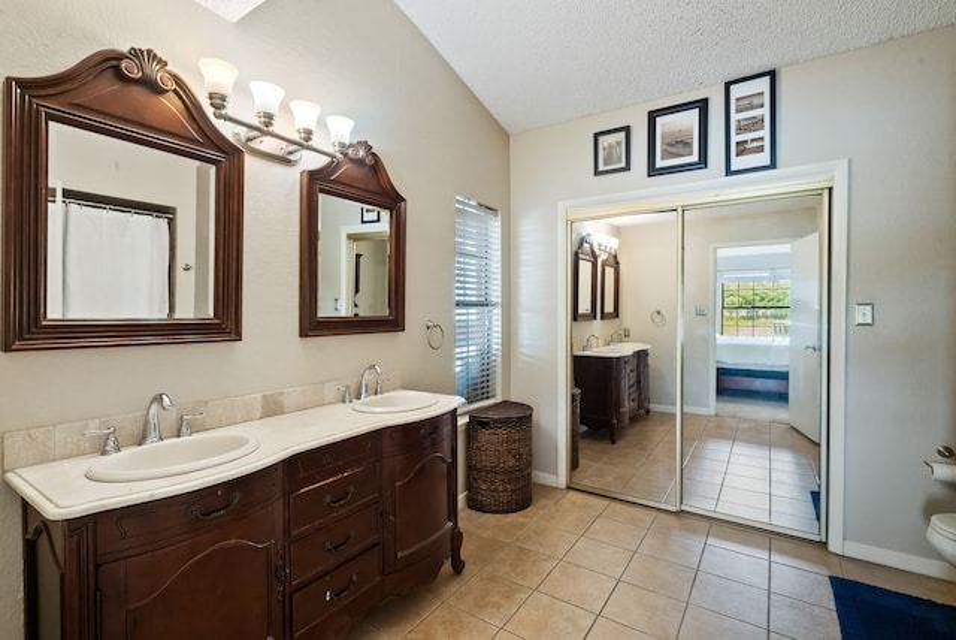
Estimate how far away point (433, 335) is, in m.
2.882
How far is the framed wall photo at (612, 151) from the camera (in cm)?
318.2
